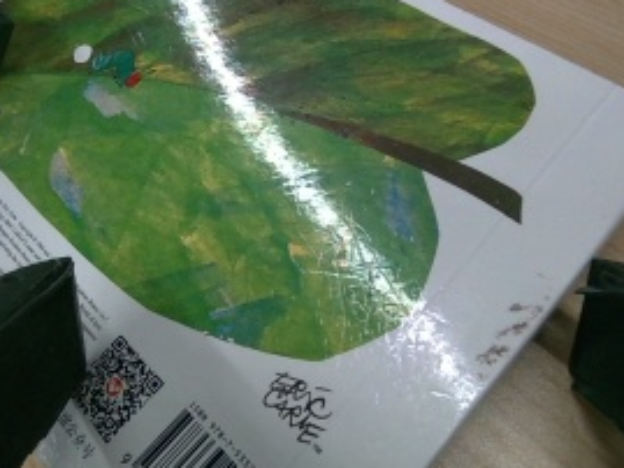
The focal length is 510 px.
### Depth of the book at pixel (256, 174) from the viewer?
10.2 cm.

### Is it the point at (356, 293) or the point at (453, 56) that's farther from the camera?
The point at (453, 56).

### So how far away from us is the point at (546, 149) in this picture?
9.9 cm.

